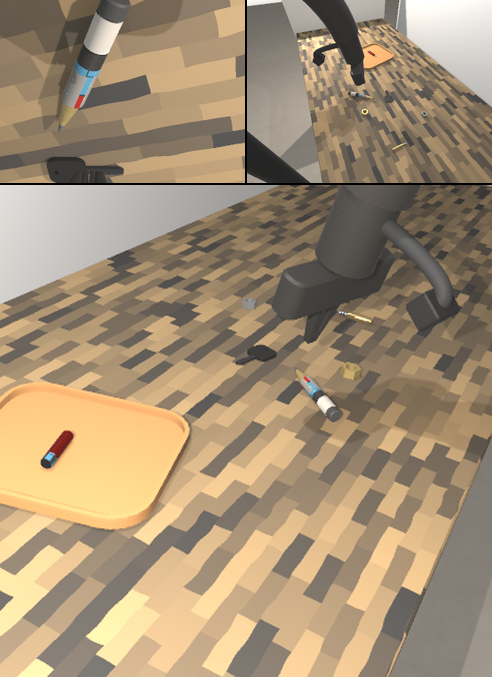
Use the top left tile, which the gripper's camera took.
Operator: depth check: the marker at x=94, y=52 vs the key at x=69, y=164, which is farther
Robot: The key.
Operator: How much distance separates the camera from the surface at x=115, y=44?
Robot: 16.6 centimeters.
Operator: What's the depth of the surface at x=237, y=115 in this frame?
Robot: 19.7 centimeters.
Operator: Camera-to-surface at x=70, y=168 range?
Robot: 23.1 centimeters.
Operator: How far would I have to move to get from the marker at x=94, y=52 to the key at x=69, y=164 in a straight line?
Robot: 10.6 centimeters.
